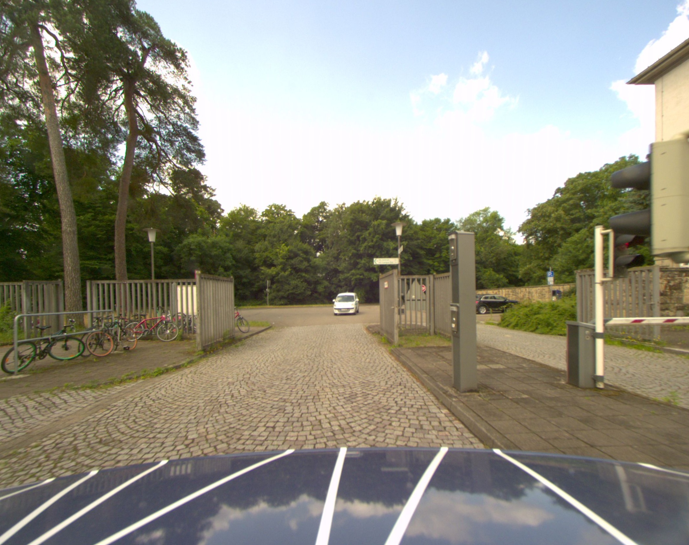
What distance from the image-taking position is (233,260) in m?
46.3

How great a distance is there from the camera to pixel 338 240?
59424 millimetres

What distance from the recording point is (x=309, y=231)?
71354mm

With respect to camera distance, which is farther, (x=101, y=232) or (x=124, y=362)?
(x=101, y=232)

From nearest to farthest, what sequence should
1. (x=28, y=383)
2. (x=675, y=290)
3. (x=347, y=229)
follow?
(x=28, y=383)
(x=675, y=290)
(x=347, y=229)

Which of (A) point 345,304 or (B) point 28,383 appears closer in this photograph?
(B) point 28,383

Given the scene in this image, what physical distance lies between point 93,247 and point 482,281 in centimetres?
7158

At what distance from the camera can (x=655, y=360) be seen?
7239 mm

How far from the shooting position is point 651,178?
1555mm

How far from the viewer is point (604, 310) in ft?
12.7

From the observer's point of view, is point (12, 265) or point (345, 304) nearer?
point (345, 304)

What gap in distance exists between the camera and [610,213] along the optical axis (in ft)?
107

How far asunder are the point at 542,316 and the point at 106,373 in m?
14.9

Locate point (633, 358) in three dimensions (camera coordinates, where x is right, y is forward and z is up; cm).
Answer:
(734, 743, -219)

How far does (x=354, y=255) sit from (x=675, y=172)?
50057mm

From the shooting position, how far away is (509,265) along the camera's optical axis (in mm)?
73140

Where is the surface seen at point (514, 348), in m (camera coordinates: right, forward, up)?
(4.93, 8.53, -2.23)

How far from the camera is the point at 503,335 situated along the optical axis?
1173cm

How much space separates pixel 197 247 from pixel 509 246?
202 ft

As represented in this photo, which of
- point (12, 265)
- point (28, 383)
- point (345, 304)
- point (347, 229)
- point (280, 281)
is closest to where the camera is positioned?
point (28, 383)

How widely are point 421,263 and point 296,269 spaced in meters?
24.6

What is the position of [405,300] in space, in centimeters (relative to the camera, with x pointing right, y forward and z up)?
(217, 1069, -103)

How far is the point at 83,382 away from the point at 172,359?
2.24 metres
